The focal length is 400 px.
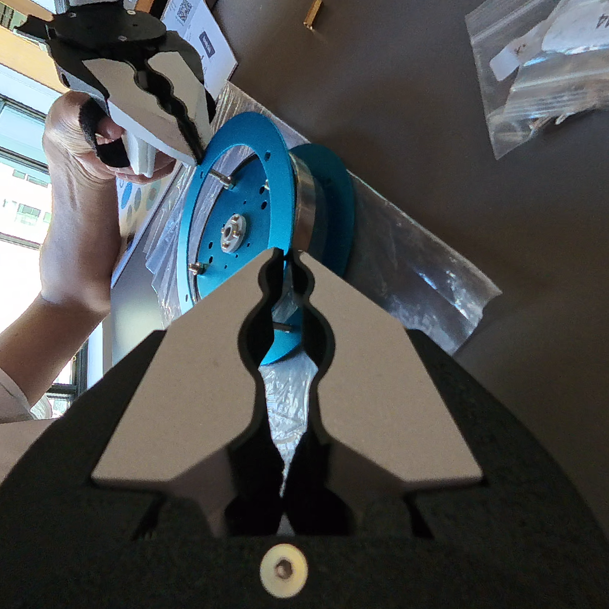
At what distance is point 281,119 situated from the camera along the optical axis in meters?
0.25

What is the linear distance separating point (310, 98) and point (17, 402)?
0.46 m

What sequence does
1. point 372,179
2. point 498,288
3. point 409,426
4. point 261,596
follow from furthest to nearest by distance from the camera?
point 372,179 > point 498,288 > point 409,426 > point 261,596

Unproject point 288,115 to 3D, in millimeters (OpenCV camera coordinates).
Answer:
(-10, -115, 240)

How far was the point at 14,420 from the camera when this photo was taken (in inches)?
17.67

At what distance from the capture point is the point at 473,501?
0.06m

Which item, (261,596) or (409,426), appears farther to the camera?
(409,426)

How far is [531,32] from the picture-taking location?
5.03 inches

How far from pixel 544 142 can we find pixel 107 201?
1.273 ft

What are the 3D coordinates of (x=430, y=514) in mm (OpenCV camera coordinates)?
(18, 31, 61)

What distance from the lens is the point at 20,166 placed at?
3267 millimetres

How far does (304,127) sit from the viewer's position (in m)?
0.22

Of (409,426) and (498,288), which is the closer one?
(409,426)

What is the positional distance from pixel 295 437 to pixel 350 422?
3.99 inches

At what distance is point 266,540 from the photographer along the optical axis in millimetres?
53

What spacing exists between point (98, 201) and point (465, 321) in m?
0.38

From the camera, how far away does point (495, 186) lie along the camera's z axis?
0.13m
